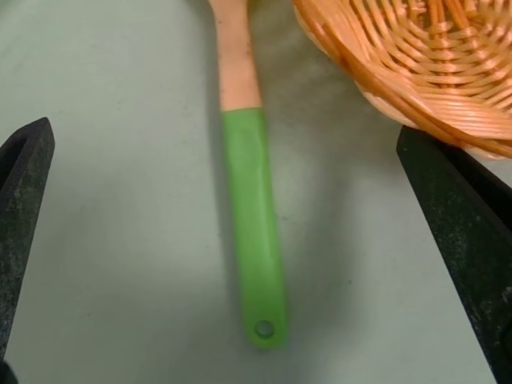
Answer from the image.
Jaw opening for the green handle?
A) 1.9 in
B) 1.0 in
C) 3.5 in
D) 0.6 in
D
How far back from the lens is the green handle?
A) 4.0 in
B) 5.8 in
B
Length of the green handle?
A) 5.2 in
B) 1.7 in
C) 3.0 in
C
